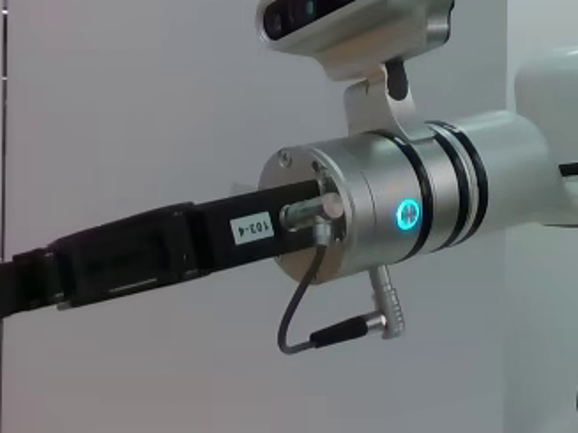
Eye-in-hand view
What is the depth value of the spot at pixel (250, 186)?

Around 84.7cm.

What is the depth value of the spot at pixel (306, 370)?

Around 83.5cm.

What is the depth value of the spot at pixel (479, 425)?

Around 81.0cm.

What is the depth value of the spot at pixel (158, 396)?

Around 86.0cm.

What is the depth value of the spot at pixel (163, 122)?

Around 85.7cm.

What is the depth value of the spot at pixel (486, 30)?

Around 80.3cm.

